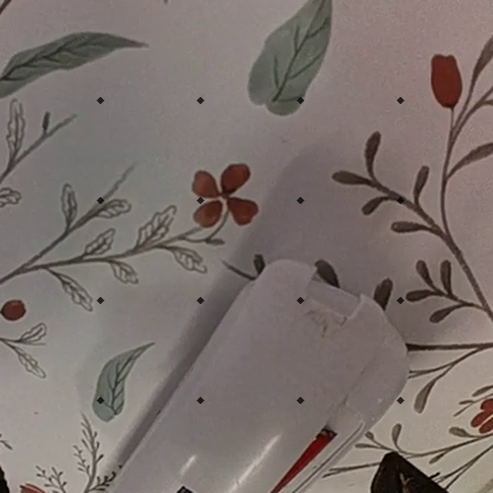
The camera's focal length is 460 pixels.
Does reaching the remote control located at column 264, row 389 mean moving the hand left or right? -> right
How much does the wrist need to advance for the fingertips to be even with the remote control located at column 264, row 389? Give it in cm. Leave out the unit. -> 0.6
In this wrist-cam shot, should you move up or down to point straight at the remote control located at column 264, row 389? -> up
